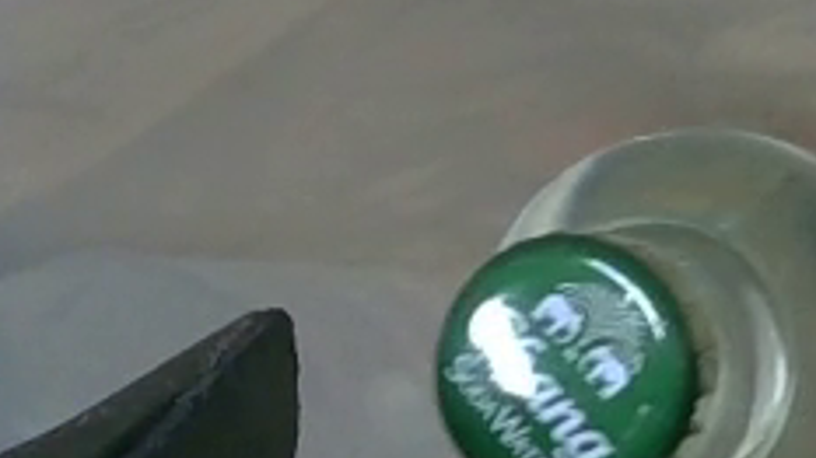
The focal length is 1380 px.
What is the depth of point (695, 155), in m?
0.193
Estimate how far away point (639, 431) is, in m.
0.130
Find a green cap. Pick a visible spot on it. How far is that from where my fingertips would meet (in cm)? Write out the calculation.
Where the fingertips would meet: pixel (554, 346), depth: about 14.9 cm
Green cap: pixel (565, 347), depth: about 13.2 cm
Forward = object depth - fingertip depth = 13.2 - 14.9 = -1.7 cm
Right of the fingertips: about 0.2 cm
Down from the fingertips: about -0.2 cm
Total distance = sqrt(forward^2 + right^2 + down^2) = sqrt((-1.7)^2 + 0.2^2 + (-0.2)^2) = 1.7 cm
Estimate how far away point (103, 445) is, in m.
0.103
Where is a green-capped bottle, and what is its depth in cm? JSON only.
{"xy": [635, 354], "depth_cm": 13.1}
